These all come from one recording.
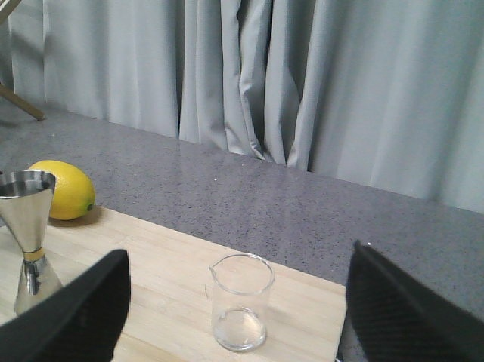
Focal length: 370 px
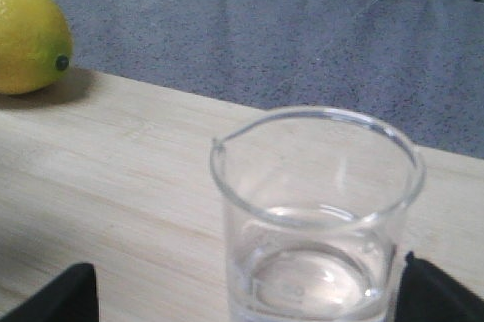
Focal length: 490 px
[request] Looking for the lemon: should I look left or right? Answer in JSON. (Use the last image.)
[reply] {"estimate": "left"}
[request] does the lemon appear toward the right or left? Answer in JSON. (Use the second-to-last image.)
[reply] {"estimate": "left"}
